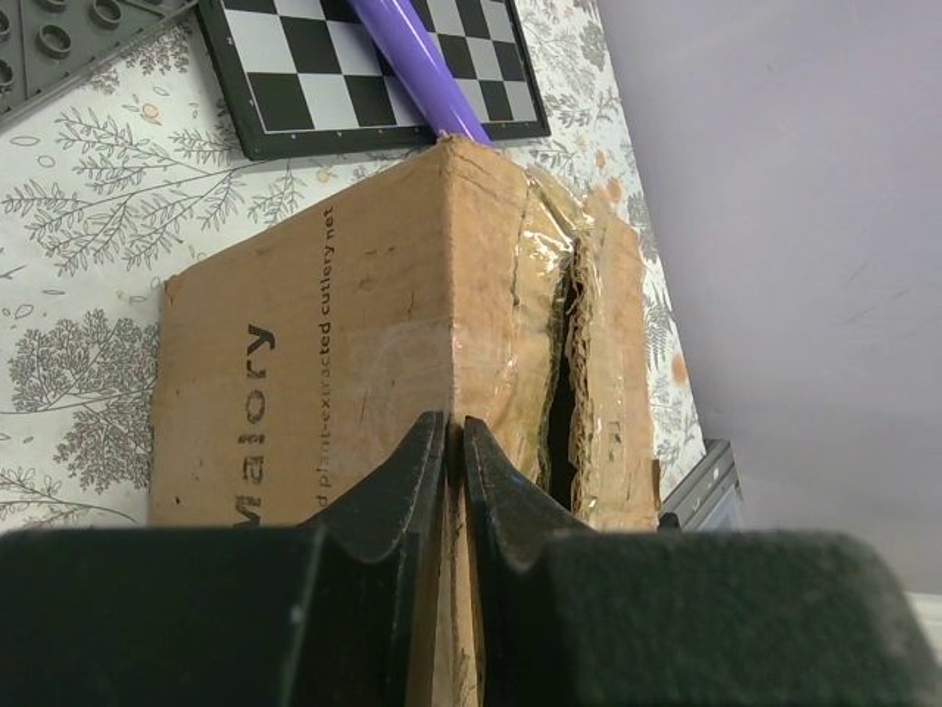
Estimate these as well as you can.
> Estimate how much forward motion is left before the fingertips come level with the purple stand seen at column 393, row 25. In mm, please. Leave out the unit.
326
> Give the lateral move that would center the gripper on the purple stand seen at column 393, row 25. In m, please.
0.04 left
